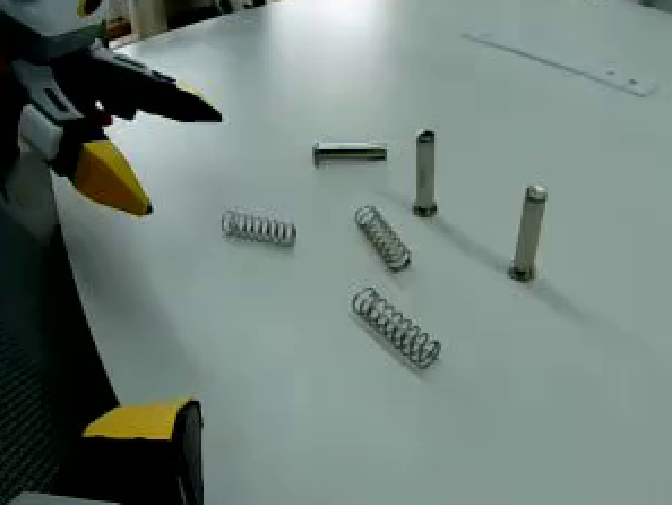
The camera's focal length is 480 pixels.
The distance from the camera to point (139,345) is 0.256 m.
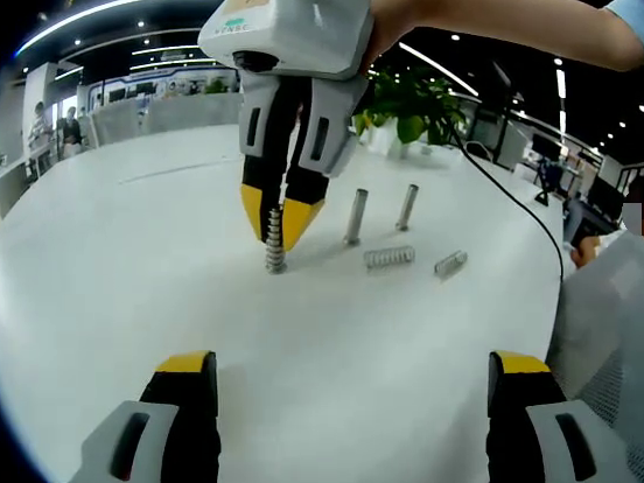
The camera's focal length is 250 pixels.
The distance from the camera to point (438,191) is 0.481 m.
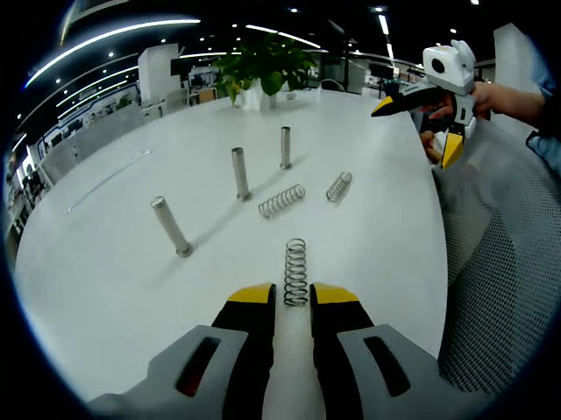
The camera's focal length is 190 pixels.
The distance from the camera to point (304,121) is 0.483 m.
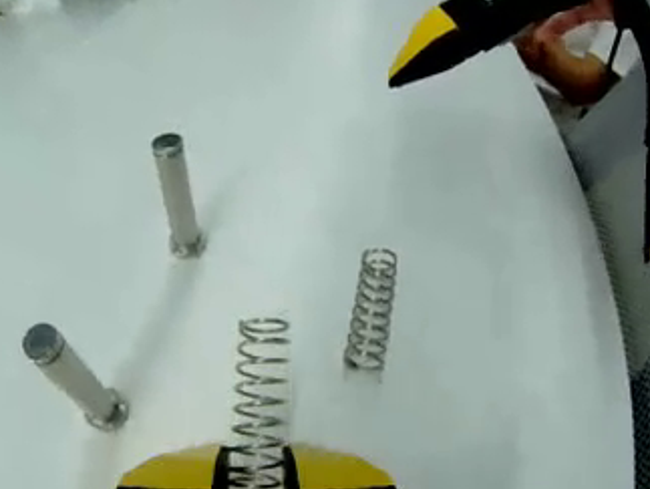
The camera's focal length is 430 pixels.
The distance from the camera to point (210,236) is 0.197 m.
